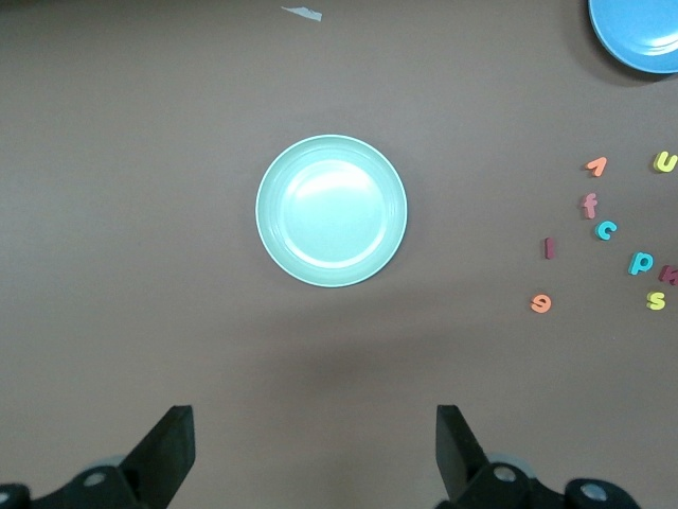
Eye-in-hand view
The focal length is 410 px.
### Camera-to-pixel x=350, y=164 range?
about 54.6 centimetres

### Find the depth of pixel x=162, y=187.
about 56.1 centimetres

### What depth would a depth sensor at the camera report for pixel x=21, y=428?
about 60.3 centimetres

### Kindly provide the distance between pixel x=21, y=428 and pixel x=387, y=76.
about 72.8 centimetres

### What's the distance to pixel x=387, y=76 from the camera position?
about 54.0 centimetres

### Please report the distance between the lens and pixel x=337, y=153.
about 54.2 centimetres

